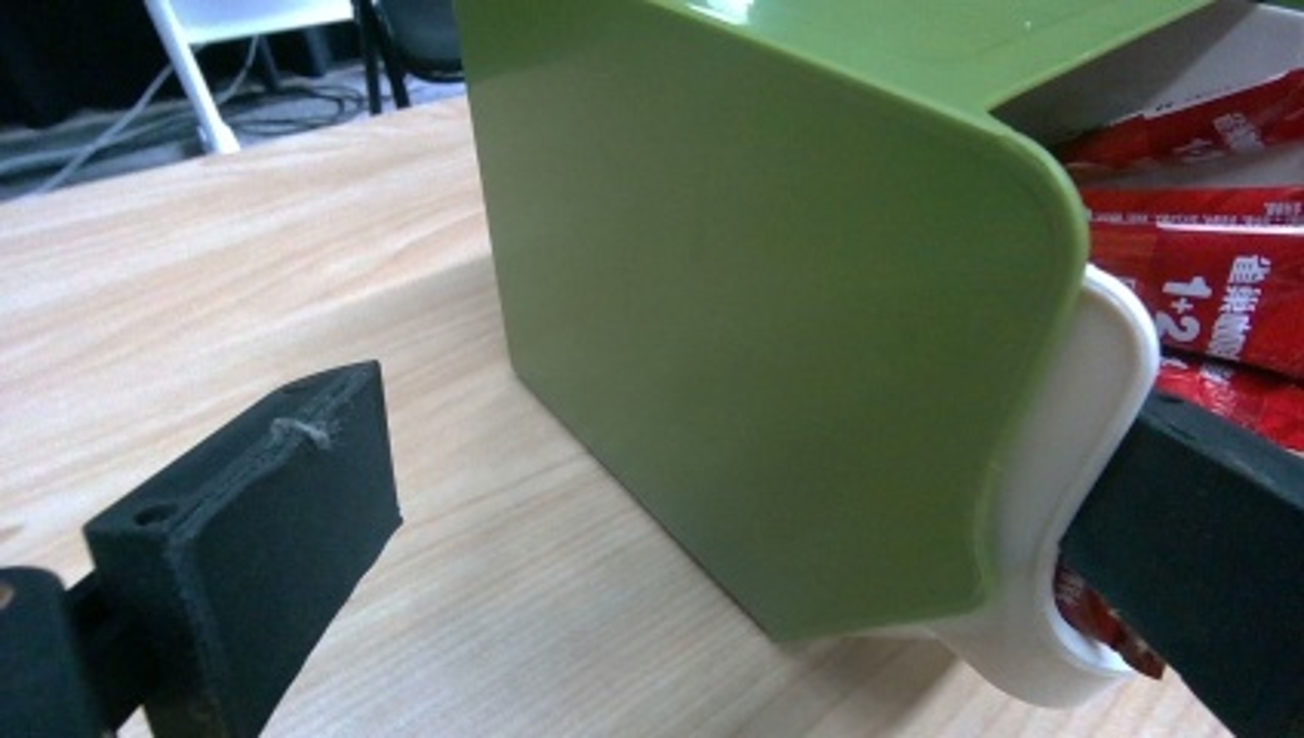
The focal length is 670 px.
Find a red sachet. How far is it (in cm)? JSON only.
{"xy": [1210, 127], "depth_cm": 15.4}
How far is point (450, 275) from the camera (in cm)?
26.0
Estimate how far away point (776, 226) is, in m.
0.099
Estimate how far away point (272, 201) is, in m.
0.295
